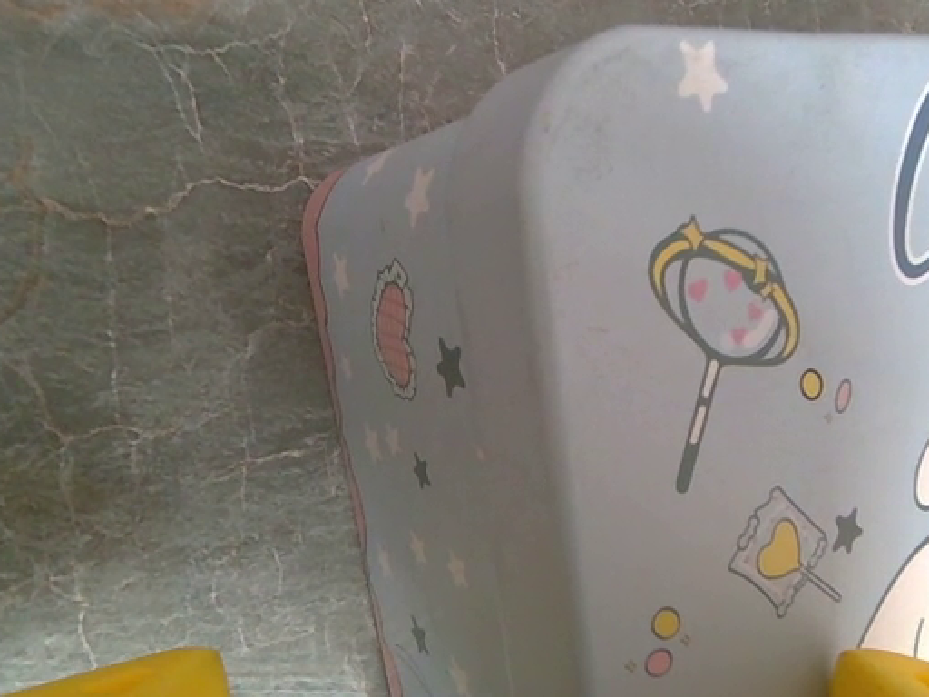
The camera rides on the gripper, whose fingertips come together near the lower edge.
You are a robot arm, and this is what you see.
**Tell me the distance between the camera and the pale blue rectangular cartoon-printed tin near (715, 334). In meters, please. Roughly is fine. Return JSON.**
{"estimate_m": 0.07}

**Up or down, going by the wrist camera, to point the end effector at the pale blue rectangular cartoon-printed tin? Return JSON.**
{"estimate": "up"}

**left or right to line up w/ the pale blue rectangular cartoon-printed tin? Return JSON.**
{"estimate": "right"}

